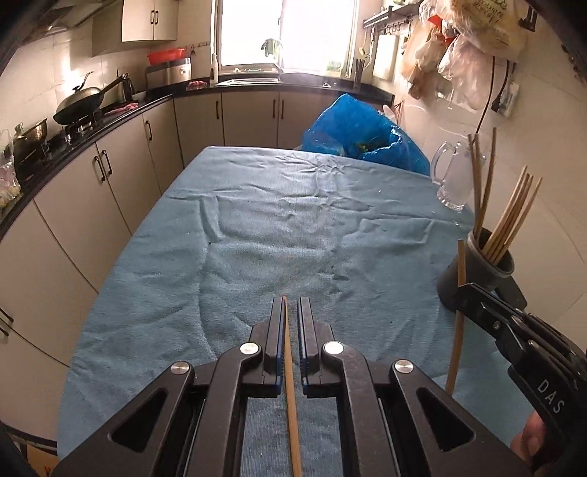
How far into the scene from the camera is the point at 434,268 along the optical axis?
0.301 m

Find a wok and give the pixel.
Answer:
[79, 106]

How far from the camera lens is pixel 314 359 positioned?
0.074 meters

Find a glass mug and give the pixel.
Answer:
(453,180)

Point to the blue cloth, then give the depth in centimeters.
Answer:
(279,235), 32.0 centimeters

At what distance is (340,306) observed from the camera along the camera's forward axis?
250 millimetres

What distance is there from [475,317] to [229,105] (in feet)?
5.004

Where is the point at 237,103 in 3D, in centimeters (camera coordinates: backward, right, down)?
(-118.6, -33.6, -89.4)

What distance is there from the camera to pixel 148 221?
31.7cm

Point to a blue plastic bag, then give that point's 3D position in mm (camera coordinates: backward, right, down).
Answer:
(367, 139), at (-740, 282, -392)

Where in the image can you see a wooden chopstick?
[292, 396]

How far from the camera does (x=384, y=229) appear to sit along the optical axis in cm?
35.1

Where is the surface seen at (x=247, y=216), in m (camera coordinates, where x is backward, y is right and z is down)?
(-0.344, -0.068, -0.045)

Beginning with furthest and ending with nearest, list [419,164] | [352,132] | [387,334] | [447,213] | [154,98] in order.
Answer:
[154,98] > [352,132] > [419,164] > [447,213] > [387,334]

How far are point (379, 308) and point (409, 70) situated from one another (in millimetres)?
1060

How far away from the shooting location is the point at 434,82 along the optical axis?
2.014 feet

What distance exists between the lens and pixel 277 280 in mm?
268

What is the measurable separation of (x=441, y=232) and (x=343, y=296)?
260 millimetres

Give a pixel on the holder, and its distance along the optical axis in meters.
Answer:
(449, 283), 0.245 meters

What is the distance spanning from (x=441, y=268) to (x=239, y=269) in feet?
1.004

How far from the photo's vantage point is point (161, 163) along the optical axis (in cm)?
120.8

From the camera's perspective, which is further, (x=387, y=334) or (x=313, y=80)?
(x=313, y=80)

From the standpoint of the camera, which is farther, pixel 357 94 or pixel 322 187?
pixel 357 94
